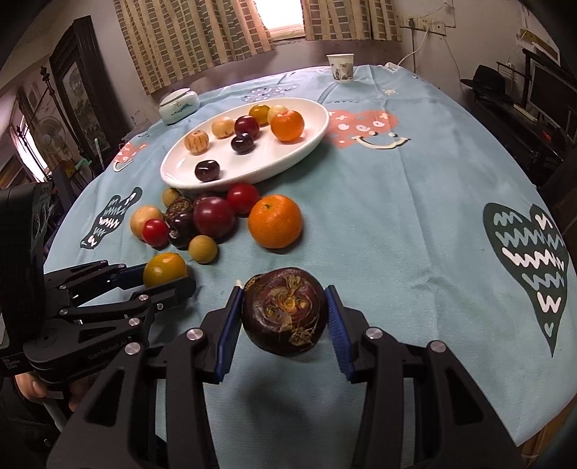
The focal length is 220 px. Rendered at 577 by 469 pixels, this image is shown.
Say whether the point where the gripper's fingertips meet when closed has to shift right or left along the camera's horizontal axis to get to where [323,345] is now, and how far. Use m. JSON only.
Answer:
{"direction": "right", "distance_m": 0.022}

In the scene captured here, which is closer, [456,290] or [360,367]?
[360,367]

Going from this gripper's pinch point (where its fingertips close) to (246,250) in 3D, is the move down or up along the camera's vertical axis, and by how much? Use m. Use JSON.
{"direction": "up", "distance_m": 0.023}

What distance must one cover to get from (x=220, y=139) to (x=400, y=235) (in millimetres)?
323

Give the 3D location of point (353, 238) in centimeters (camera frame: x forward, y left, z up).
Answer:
(17.4, -5.4, -0.2)

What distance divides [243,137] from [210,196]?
117 millimetres

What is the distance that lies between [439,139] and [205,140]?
1.155 feet

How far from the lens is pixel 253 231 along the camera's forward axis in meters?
0.18

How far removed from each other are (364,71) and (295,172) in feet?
1.80

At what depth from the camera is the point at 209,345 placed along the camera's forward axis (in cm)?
7.3

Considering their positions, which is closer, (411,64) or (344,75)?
(344,75)

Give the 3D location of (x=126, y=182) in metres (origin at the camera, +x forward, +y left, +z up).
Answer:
(0.375, 0.340, 0.114)

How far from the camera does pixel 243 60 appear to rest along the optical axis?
37.44 inches

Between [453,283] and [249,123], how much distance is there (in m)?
0.32

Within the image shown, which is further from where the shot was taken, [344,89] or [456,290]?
[344,89]

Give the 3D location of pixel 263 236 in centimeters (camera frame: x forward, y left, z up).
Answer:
(17.1, 1.7, 0.0)

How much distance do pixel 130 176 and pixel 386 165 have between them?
489 mm

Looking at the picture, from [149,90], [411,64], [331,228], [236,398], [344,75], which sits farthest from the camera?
[149,90]

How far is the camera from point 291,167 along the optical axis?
255 millimetres

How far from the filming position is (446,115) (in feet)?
0.83

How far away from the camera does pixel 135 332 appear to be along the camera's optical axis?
0.09 m

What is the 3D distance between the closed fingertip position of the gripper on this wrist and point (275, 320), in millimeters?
36

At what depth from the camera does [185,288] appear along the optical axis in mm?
154

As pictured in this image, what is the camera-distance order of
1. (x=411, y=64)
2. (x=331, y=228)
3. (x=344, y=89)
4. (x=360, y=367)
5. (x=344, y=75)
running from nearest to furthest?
(x=360, y=367)
(x=331, y=228)
(x=344, y=89)
(x=344, y=75)
(x=411, y=64)

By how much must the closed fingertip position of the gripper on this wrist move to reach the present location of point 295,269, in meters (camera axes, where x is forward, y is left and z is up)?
(-0.016, -0.004, 0.019)

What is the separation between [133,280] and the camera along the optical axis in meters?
0.16

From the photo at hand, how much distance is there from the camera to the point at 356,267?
0.514 feet
